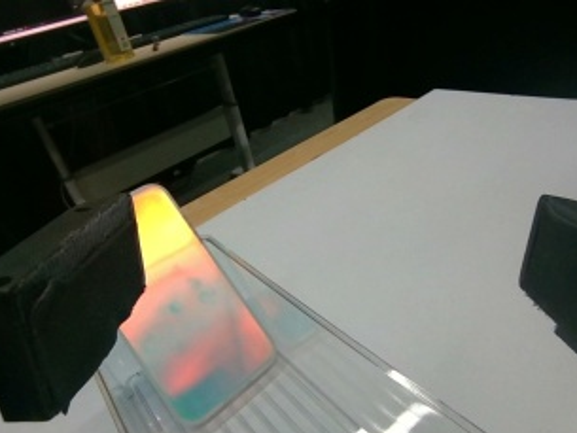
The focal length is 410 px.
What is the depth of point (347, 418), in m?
0.23
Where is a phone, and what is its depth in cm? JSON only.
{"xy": [193, 333], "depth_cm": 25.5}
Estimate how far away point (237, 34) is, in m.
1.22
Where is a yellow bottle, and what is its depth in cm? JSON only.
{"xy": [122, 50], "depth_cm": 115.8}
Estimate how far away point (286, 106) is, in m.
2.61
